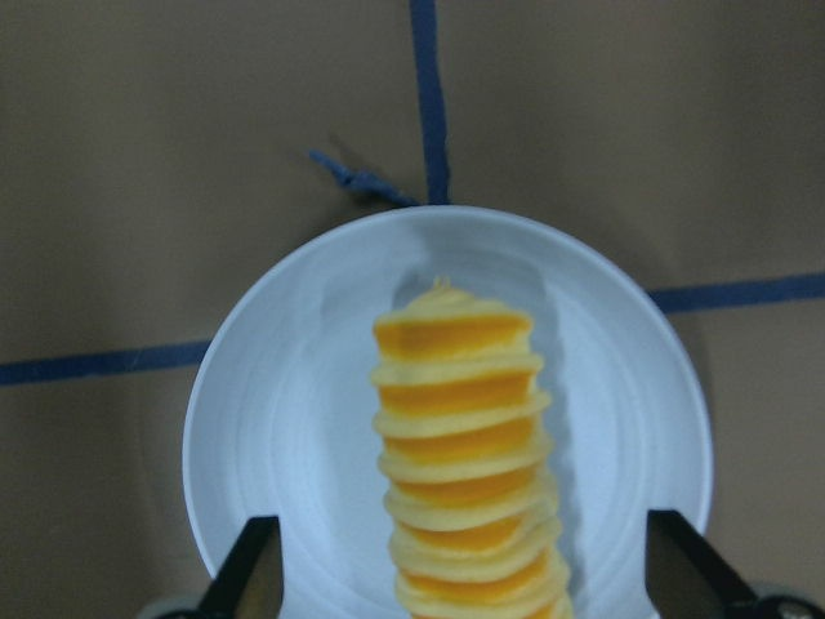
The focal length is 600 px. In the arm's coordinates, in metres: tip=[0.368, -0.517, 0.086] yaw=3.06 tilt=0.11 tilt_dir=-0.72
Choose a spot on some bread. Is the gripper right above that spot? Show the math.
Bread: at (459, 439)
Going straight down, the gripper lands at: (461, 476)
Error right in the picture ≈ 0.000 m
Error up in the picture ≈ 0.012 m
Picture right, in the arm's axes = (cos(yaw), sin(yaw)) = (cos(3.06), sin(3.06)) = (-0.997, 0.082)
Picture up, in the arm's axes = (-sin(yaw), cos(yaw)) = (-0.082, -0.997)
Move = error right × picture right + error up × picture up = 0.000 × (-0.997, 0.082) + 0.012 × (-0.082, -0.997) = (-0.001, -0.012) m
New position = tip + move = (0.368, -0.517) + (-0.001, -0.012) = (0.367, -0.529) m
Distance to move = √((-0.001)² + (-0.012)²) = 0.012 m
Lined up (within 0.02 m)? 0.012 < 0.02, so yes
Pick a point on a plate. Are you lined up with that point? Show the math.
Plate: at (282, 413)
Going straight down, the gripper lands at: (461, 476)
Error right in the picture ≈ -0.074 m
Error up in the picture ≈ 0.012 m
Picture right, in the arm's axes = (cos(yaw), sin(yaw)) = (cos(3.06), sin(3.06)) = (-0.997, 0.082)
Picture up, in the arm's axes = (-sin(yaw), cos(yaw)) = (-0.082, -0.997)
Move = error right × picture right + error up × picture up = -0.074 × (-0.997, 0.082) + 0.012 × (-0.082, -0.997) = (0.073, -0.018) m
New position = tip + move = (0.368, -0.517) + (0.073, -0.018) = (0.441, -0.535) m
Distance to move = √(0.073² + (-0.018)²) = 0.075 m
Lined up (within 0.02 m)? 0.075 ≥ 0.02, so no
